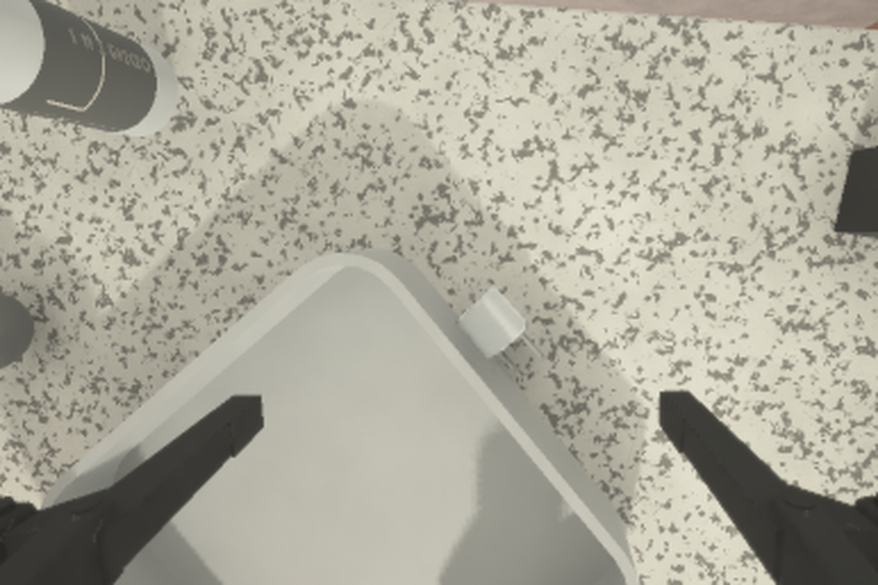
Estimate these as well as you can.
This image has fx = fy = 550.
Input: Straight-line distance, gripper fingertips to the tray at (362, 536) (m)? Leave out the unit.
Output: 0.160
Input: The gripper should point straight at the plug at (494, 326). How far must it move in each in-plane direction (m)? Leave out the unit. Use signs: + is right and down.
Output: 0.010, 0.000
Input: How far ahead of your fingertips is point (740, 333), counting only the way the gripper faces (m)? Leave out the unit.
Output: 0.100
